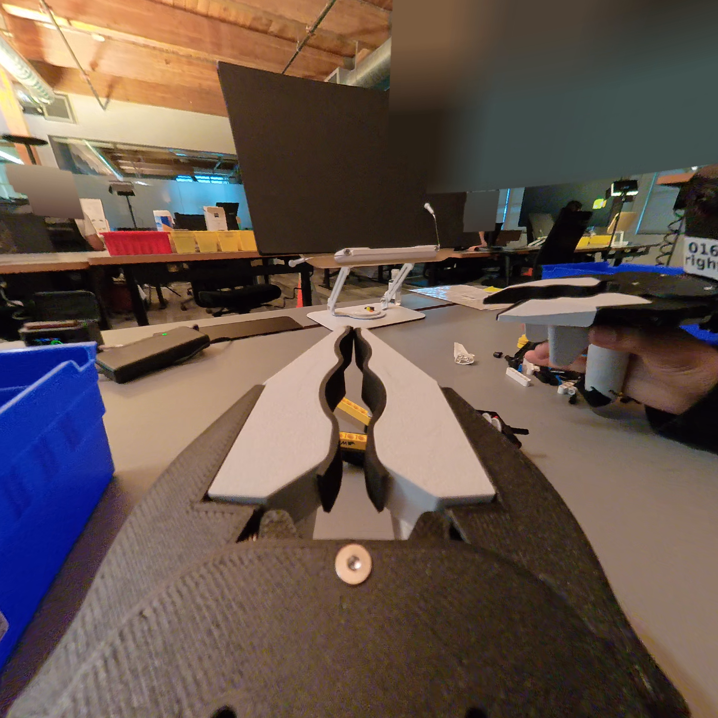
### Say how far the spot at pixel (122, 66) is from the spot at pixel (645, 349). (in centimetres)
711.3 centimetres

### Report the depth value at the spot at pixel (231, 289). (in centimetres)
224.3 centimetres

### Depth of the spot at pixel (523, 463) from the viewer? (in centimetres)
7.2 centimetres

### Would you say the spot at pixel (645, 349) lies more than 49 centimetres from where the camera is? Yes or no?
No

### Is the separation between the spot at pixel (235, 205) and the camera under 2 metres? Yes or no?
No

